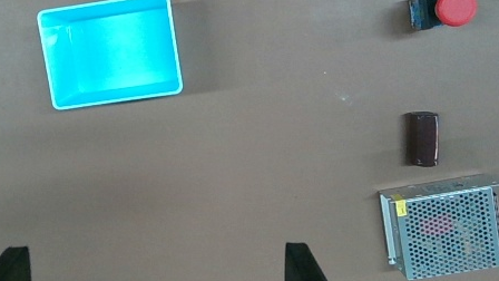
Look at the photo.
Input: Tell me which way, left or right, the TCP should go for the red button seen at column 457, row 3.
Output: Right
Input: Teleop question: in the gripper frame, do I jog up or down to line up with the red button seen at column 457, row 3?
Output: Up
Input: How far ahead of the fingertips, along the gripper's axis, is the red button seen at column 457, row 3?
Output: Roughly 28 centimeters
